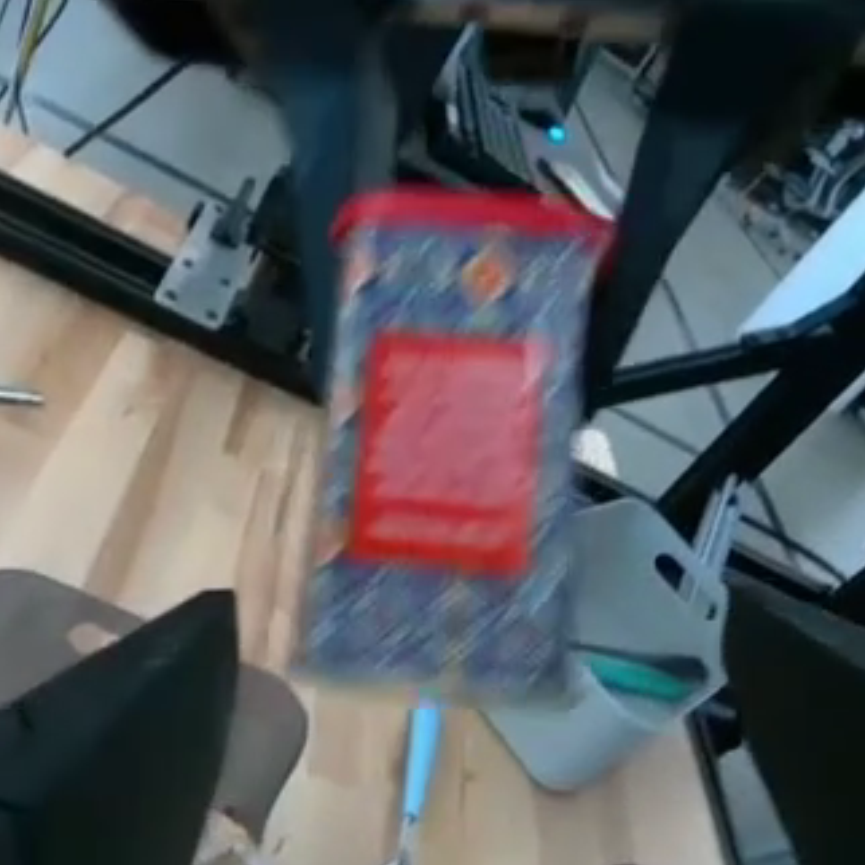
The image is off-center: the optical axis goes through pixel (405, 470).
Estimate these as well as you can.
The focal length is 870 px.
How far and in which direction is the small snack packet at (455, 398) from the gripper's fingertips? Give it as x, y, z in millimeters using camera axes x forward, y left, z up.
(28, 2, 30)

Estimate where the red lid is relative to the camera in 3D, returning x, y, z in millimeters with axes x forward, y left, z up.
(141, 1, 43)

